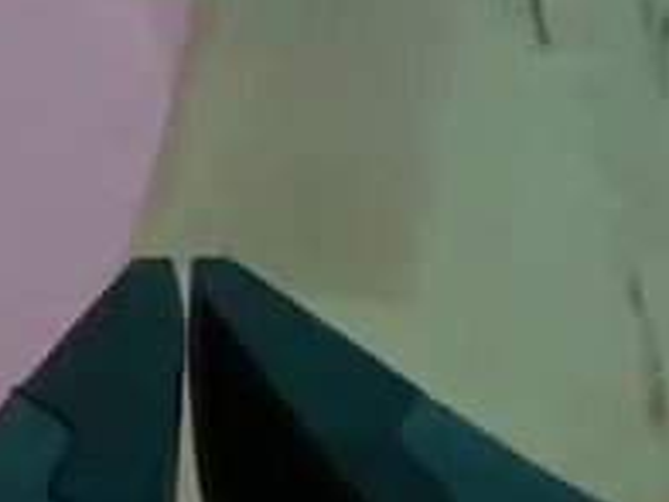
depth order pixel <18, 500> vs pixel <285, 121> - farther	Pixel <285, 121>.
point-to-point distance pixel <35, 1>–pixel <322, 479>	0.170m.
closer to viewer pixel <322, 479> vs pixel <510, 32>	Pixel <322, 479>.
pixel <636, 408> vs pixel <63, 490> depth delta	0.132m.
sensor-to-pixel <35, 1> distance	0.215m.
range pixel <636, 408> to pixel <285, 121>	0.075m.
